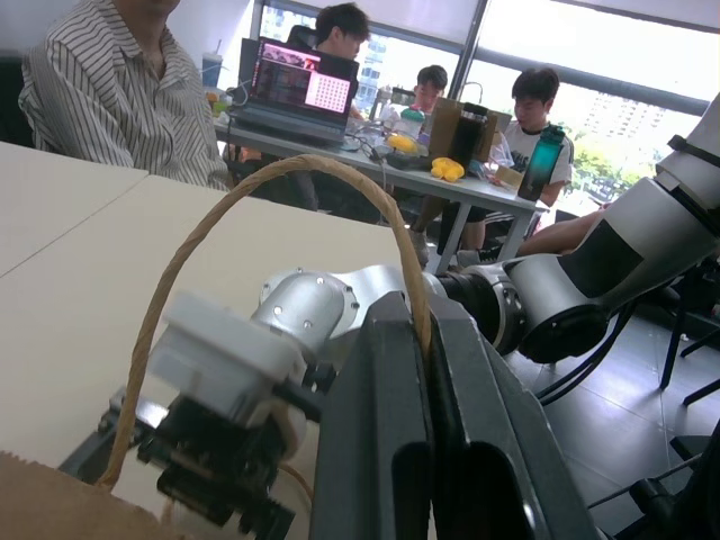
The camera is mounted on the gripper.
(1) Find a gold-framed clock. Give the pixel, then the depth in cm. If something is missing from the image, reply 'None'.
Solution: None
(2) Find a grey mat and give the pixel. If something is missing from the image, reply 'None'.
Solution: None
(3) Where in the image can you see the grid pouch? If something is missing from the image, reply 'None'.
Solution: None
